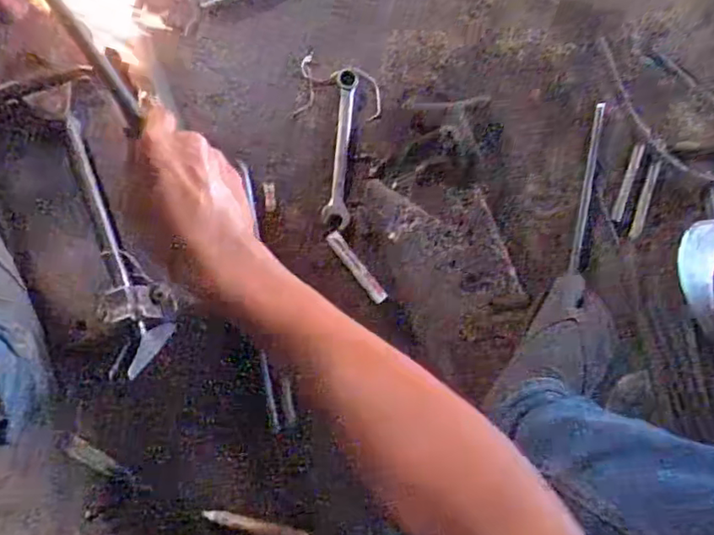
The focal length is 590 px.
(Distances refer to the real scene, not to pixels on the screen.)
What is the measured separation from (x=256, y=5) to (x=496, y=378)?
53.1 cm

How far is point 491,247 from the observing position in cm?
66.8

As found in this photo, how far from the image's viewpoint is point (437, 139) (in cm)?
68.9

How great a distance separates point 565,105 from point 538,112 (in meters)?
0.04

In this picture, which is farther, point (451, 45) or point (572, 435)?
point (451, 45)

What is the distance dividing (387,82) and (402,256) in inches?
8.77

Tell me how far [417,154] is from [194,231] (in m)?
0.38

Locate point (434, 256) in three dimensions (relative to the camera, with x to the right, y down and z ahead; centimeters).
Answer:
(8.7, -1.2, 66.4)

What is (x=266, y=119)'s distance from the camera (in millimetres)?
716

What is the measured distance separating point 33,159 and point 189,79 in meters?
0.21

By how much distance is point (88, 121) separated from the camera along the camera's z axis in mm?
571

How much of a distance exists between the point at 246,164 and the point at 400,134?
188 mm

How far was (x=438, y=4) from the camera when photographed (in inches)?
29.34

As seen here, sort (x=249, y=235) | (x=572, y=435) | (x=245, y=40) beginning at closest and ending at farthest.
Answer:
(x=249, y=235) → (x=572, y=435) → (x=245, y=40)

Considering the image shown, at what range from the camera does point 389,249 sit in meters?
0.68

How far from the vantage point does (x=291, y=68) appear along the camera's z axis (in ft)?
2.38

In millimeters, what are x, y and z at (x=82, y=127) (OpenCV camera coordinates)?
(-267, -136, 571)

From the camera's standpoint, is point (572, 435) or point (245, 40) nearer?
point (572, 435)

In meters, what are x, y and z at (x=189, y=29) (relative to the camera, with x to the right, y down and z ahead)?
(-0.202, -0.287, 0.710)

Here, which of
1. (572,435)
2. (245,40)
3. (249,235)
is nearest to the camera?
(249,235)

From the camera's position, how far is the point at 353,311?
69.8 cm

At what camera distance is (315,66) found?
72.6 centimetres

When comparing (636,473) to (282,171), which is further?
(282,171)
